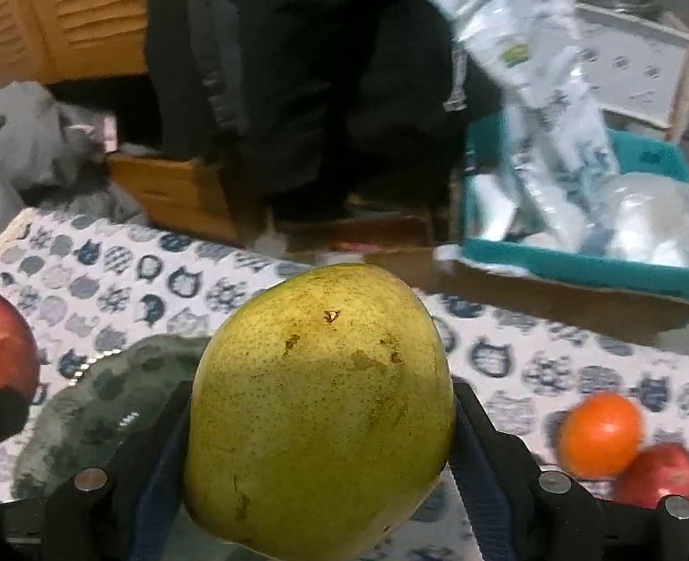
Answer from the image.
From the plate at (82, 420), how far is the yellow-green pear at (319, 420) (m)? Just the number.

0.384

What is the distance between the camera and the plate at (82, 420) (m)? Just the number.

0.364

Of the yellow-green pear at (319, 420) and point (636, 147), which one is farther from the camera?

point (636, 147)

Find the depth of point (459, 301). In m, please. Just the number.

0.388

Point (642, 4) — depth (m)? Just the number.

0.547

